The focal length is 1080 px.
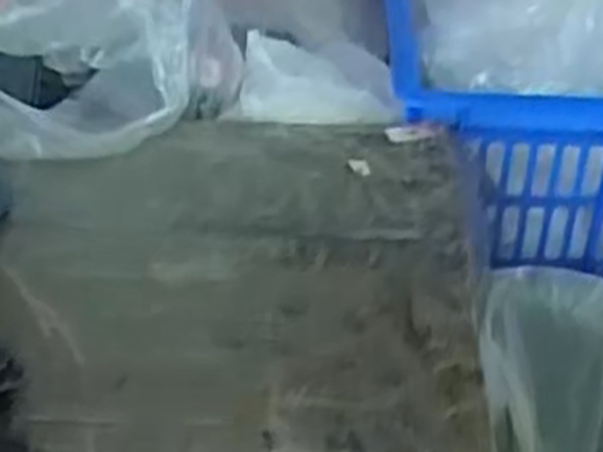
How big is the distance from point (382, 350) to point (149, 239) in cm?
18.2

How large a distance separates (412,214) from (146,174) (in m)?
0.18

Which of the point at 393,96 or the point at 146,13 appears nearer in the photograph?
the point at 146,13

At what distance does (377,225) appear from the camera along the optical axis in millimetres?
684

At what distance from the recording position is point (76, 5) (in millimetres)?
631

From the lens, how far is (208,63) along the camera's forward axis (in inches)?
30.53

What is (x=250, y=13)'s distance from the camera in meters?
0.81

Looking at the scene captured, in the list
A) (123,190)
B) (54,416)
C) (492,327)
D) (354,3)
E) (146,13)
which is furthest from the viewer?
(354,3)

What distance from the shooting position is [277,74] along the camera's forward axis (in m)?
0.77

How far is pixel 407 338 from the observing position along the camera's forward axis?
602 millimetres

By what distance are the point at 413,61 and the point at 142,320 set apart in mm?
374

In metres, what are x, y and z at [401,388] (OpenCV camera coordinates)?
(0.052, 0.085, 0.567)

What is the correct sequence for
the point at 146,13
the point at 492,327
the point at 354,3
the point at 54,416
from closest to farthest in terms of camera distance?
the point at 54,416
the point at 146,13
the point at 492,327
the point at 354,3

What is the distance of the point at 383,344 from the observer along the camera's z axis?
0.60 meters

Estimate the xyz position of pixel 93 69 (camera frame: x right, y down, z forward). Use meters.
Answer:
(-0.144, -0.108, 0.749)

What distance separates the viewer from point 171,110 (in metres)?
0.63

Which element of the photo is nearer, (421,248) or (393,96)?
(421,248)

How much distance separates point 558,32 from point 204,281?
0.35 metres

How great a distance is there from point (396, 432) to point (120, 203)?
0.27 meters

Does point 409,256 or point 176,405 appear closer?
point 176,405

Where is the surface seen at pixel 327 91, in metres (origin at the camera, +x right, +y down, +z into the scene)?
(0.018, -0.094, 0.768)

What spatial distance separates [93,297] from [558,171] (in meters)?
0.37

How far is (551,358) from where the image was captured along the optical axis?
79.1cm
